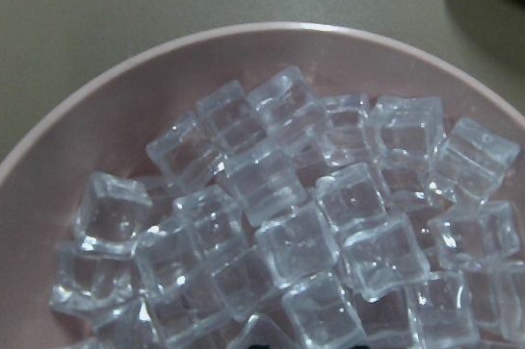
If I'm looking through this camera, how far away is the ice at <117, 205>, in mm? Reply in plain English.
The distance between the lens and the ice at <117, 205> is 158 mm.
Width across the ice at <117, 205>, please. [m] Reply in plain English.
For the ice at <117, 205>, the width is 0.024 m.
